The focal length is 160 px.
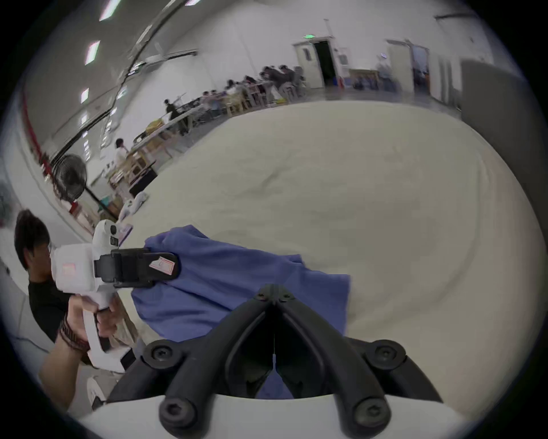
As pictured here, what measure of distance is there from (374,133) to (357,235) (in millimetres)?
473

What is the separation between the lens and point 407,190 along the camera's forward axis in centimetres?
27.1

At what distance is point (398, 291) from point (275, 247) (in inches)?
8.23

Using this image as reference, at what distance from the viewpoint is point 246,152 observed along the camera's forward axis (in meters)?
0.592

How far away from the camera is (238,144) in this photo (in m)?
0.693

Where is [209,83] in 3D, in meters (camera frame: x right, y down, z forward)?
(-3.302, -6.954, 5.936)

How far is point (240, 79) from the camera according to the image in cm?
554.2

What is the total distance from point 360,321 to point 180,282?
298 millimetres

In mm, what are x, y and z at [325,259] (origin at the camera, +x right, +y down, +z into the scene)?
(79, 60, 238)

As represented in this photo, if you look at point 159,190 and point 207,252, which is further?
point 159,190

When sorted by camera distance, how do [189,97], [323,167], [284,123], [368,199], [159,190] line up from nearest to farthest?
1. [368,199]
2. [323,167]
3. [159,190]
4. [284,123]
5. [189,97]

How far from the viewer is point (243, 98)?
4.298 metres

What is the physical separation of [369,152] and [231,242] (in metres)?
0.441

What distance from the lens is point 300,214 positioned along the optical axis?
0.311 meters

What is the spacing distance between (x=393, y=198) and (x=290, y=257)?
9.48 inches

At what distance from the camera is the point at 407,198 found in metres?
0.259

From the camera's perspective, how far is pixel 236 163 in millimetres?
546

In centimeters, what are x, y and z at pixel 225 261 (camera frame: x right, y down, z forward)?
(-7.9, 6.7, 25.1)

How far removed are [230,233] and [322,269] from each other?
0.643 feet

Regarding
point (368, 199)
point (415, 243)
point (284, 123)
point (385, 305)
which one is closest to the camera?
point (385, 305)

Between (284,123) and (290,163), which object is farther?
(284,123)

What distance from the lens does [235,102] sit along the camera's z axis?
13.820 feet

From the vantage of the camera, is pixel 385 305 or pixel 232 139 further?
pixel 232 139
